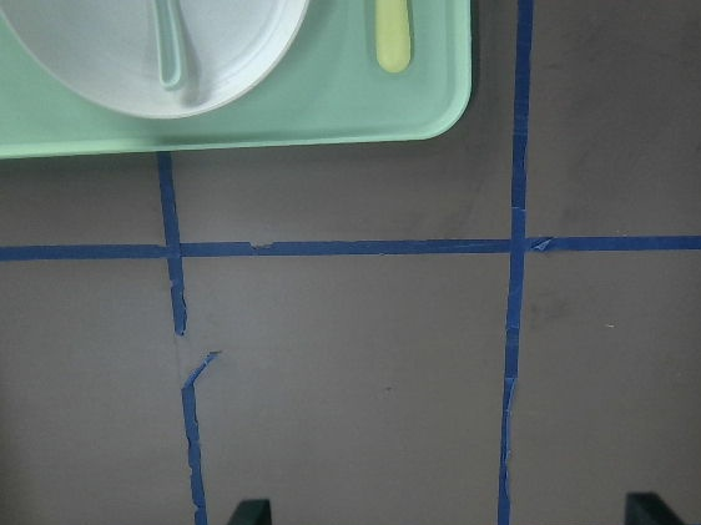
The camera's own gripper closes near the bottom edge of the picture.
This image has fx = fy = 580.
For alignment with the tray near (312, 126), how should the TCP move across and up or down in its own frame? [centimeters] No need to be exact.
The sideways and vertical offset from the gripper's axis to the tray near (312, 126) is 7 centimeters to the left and 15 centimeters up.

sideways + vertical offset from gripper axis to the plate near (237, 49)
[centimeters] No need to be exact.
Move 12 centimeters to the left and 20 centimeters up.

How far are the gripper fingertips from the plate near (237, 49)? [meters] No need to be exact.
About 0.32 meters.

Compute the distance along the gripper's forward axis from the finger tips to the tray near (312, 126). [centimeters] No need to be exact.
Roughly 24 centimeters ahead of the tips.

